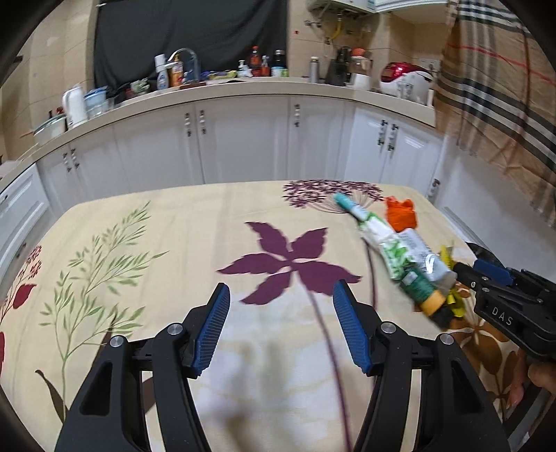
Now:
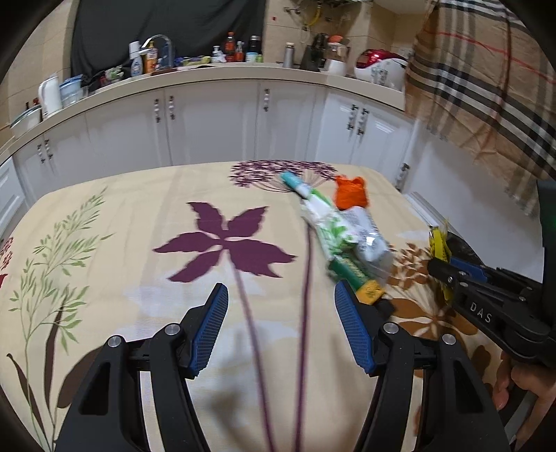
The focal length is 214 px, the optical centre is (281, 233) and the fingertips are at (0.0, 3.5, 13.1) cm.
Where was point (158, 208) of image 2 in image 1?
[215, 227]
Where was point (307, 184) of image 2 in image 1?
[360, 205]
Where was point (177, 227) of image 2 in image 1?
[239, 248]
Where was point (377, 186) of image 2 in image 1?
[419, 206]
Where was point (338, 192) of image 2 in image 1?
[389, 214]
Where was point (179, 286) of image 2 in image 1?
[254, 309]
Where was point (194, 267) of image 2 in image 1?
[266, 288]
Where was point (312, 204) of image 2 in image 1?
[374, 227]
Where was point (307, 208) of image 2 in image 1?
[369, 230]
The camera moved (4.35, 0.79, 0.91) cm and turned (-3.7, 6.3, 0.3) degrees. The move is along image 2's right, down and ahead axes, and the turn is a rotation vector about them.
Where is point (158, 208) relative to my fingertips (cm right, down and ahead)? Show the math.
Match in image 1: (215, 227)
Lens distortion: too large to triangulate
Depth ≈ 23.2 cm
Right of the camera ≈ -15.1 cm
Down from the camera ≈ -3.0 cm
From the fingertips = (right, down, depth) - fingertips = (-15.1, -3.0, 23.2) - (0.0, 3.5, 13.1) = (-15.1, -6.5, 10.1) cm
If I closed now, would that point be between the fingertips? no
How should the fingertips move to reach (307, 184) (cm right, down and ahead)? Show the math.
Match in image 1: (360, 205)
Lens distortion: too large to triangulate
Depth ≈ 27.0 cm
Right of the camera ≈ 3.4 cm
Down from the camera ≈ -6.3 cm
From the fingertips = (right, down, depth) - fingertips = (3.4, -6.3, 27.0) - (0.0, 3.5, 13.1) = (3.4, -9.8, 13.9) cm
If I closed now, would that point be between the fingertips? no
